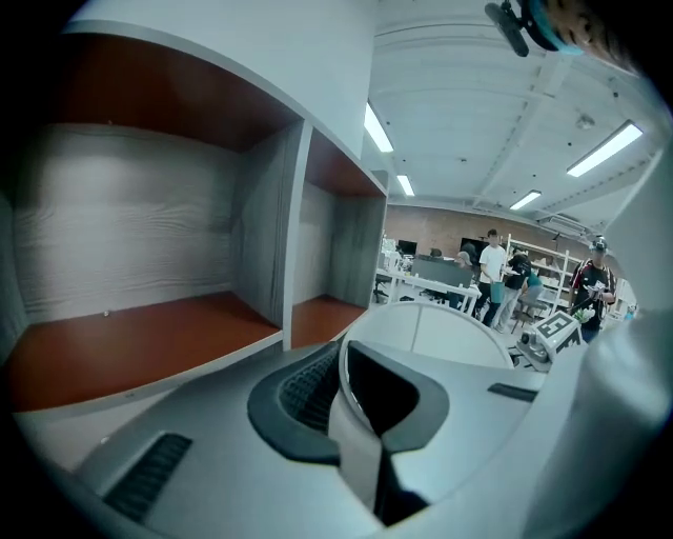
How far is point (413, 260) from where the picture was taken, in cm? 219.0 cm
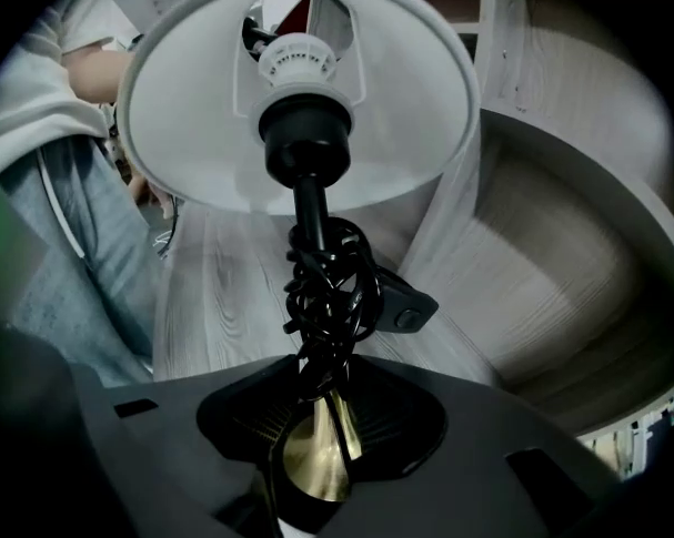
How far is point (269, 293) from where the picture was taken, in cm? 27.7 cm
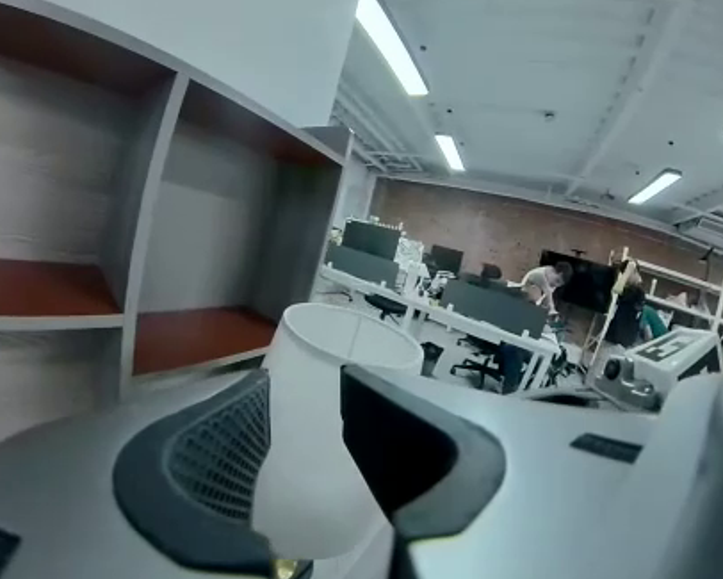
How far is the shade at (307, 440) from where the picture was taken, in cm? 17.0 cm
